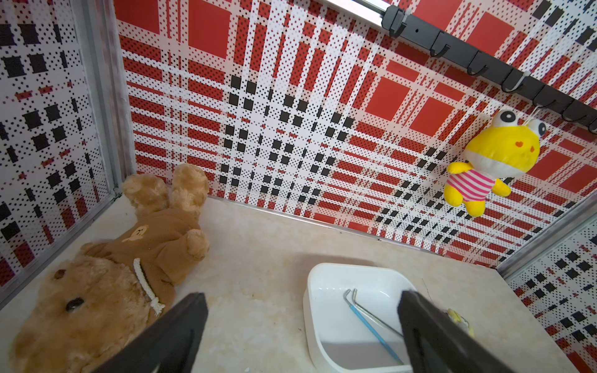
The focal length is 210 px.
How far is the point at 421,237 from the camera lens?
70.4 cm

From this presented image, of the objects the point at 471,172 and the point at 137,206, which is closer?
the point at 137,206

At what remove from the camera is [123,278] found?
255 millimetres

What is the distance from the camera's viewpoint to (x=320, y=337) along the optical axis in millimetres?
371

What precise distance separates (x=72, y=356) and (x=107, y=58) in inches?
16.65

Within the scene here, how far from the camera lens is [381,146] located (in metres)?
0.52

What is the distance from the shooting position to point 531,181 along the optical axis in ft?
1.86

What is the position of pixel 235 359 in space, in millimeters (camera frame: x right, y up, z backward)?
(-96, -244, -309)

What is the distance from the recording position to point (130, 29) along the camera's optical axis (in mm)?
368

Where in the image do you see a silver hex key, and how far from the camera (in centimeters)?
[374,314], 44.0 centimeters

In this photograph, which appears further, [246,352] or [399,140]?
[399,140]

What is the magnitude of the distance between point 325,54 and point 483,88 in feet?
1.12

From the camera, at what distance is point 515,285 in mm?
697

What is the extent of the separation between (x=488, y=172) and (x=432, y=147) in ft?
0.40

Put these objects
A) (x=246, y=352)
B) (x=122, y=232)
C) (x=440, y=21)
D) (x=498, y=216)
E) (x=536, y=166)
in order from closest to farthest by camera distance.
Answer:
(x=246, y=352)
(x=440, y=21)
(x=122, y=232)
(x=536, y=166)
(x=498, y=216)

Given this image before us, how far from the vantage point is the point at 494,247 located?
2.324 ft

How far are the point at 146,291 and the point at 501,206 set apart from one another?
873 mm

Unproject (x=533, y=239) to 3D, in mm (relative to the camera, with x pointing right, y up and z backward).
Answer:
(753, -169, -672)

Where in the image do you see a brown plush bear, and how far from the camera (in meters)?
[129, 275], 0.262 meters
